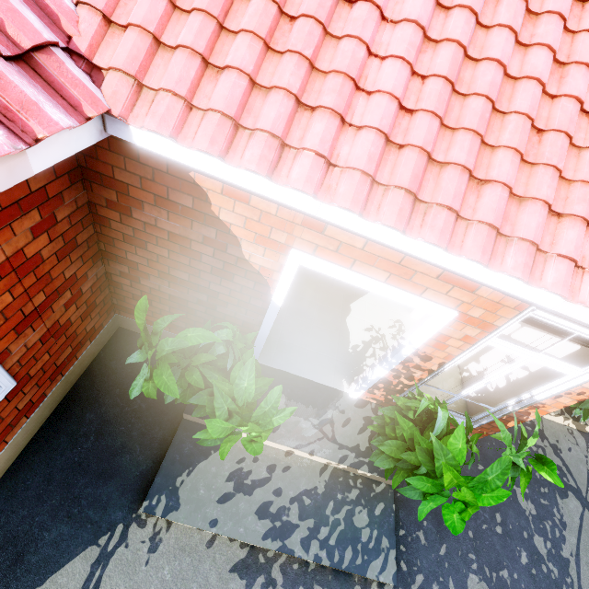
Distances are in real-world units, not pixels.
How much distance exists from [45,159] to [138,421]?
3.23 meters

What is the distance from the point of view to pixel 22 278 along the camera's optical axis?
2.44m

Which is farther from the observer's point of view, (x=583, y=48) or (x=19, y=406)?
(x=19, y=406)

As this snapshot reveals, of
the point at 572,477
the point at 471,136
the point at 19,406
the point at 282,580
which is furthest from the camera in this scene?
the point at 572,477

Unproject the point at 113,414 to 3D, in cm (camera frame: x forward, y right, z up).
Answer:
(373, -229, -152)

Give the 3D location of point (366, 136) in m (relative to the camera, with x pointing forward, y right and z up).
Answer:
(2.04, 0.50, 1.09)

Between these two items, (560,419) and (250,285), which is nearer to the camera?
(250,285)

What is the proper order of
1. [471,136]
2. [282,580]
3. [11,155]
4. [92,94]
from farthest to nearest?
1. [282,580]
2. [471,136]
3. [92,94]
4. [11,155]

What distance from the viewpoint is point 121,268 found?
348 centimetres

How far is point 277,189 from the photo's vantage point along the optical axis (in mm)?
2074

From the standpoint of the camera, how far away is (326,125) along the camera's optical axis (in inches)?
78.8

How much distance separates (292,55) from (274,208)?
40.8 inches

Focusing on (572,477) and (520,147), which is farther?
(572,477)

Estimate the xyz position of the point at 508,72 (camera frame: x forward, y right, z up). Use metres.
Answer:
(2.20, 1.60, 1.66)

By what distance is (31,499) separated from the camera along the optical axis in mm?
3039

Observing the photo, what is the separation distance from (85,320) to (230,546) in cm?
308

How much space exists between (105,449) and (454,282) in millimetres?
4243

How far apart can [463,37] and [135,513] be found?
5.27m

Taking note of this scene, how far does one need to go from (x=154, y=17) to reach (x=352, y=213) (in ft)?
5.96

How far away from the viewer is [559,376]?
348 cm

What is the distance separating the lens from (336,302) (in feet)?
18.7

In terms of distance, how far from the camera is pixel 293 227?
103 inches

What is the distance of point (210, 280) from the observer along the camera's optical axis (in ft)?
10.9
